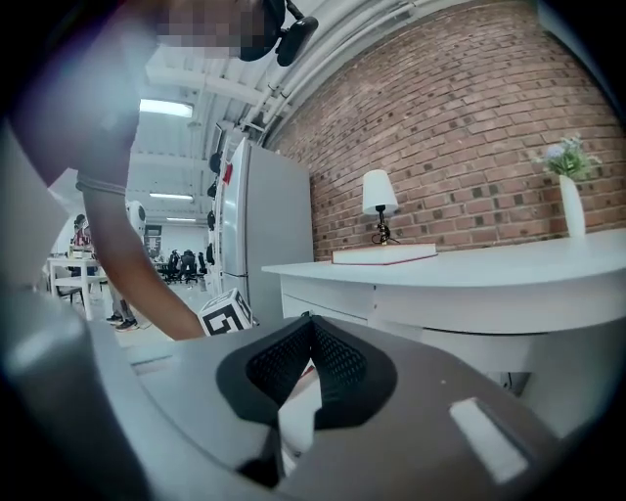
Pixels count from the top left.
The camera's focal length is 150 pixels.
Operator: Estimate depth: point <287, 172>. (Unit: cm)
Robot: 98.4
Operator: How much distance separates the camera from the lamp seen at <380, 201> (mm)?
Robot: 557
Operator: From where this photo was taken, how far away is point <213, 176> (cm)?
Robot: 323.0
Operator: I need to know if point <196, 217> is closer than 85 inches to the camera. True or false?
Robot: false
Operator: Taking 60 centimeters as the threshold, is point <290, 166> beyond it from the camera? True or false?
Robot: true
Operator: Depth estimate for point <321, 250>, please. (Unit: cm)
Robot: 113.7
